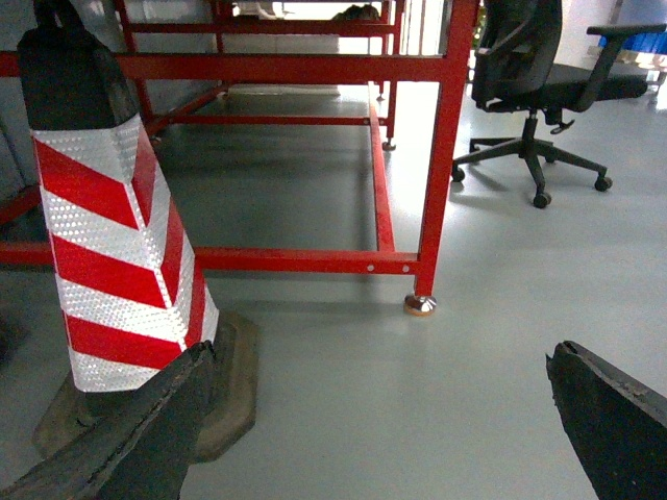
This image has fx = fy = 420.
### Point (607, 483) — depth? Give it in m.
0.081

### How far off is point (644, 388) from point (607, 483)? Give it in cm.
2.1

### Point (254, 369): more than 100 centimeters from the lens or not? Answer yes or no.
no

